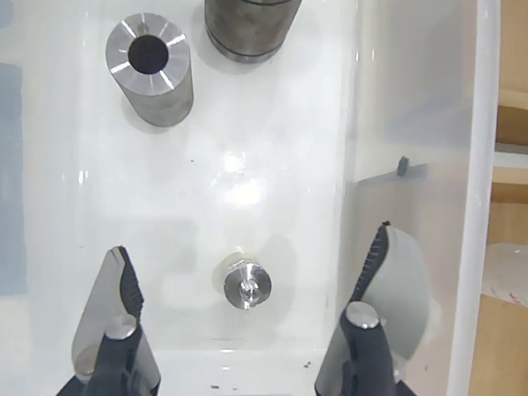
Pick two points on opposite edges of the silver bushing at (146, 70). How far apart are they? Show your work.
Physical size ≈ 3.6 cm
Edge pixels: (110, 73), (190, 67)
Size in pixels = sqrt((190 - 110)^2 + (73 - 67)^2) = 80 px
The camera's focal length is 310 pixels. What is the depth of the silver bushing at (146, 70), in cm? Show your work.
Distance from the camera = focal length * physical size / size in pixels = 310 * 3.6 / 80 = 13.9 cm
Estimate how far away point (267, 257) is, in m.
0.208
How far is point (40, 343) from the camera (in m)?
0.185
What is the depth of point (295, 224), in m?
0.208
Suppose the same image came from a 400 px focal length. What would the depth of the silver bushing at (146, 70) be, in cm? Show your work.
Distance from the camera = focal length * physical size / size in pixels = 400 * 3.6 / 80 = 18.0 cm
